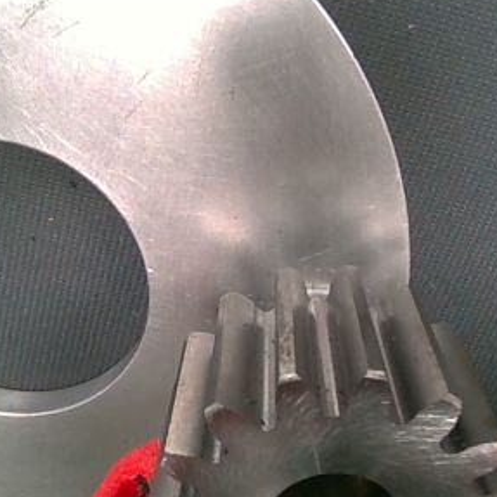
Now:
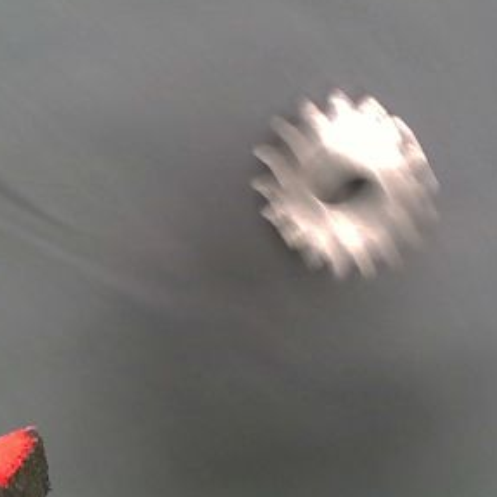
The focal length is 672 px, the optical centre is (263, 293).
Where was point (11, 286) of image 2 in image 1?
out of view
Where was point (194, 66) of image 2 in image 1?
out of view
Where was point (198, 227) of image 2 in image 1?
out of view
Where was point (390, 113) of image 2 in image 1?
out of view
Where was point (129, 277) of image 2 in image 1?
out of view
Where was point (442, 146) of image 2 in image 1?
out of view
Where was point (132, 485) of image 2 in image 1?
out of view
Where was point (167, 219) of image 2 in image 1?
out of view
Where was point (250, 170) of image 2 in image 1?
out of view
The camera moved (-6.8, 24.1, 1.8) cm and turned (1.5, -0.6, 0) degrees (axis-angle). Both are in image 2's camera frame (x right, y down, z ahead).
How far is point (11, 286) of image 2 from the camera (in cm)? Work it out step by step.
In image 1: out of view, so can't triangulate
Depth by eye ~ 20.2 cm
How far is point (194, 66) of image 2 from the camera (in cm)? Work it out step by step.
In image 1: out of view, so can't triangulate
Depth by eye ~ 17.8 cm
